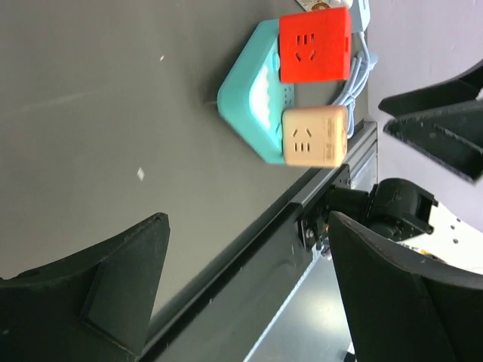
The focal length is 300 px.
Which of the red cube plug located at (314, 41) or the yellow plug located at (314, 132) has the larger y coordinate if y increases upward in the image?
=> the red cube plug
To drag a selection box from the center of the red cube plug located at (314, 41) to the center of the teal power strip in top-origin pixel coordinates, would the y displacement be negative or positive?
=> positive
